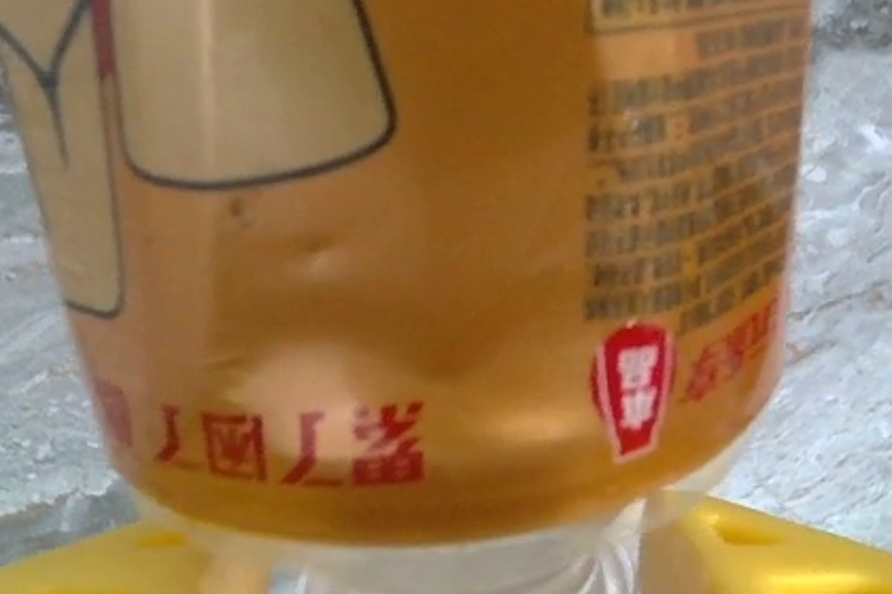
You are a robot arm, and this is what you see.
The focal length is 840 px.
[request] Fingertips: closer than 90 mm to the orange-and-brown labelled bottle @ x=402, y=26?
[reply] yes
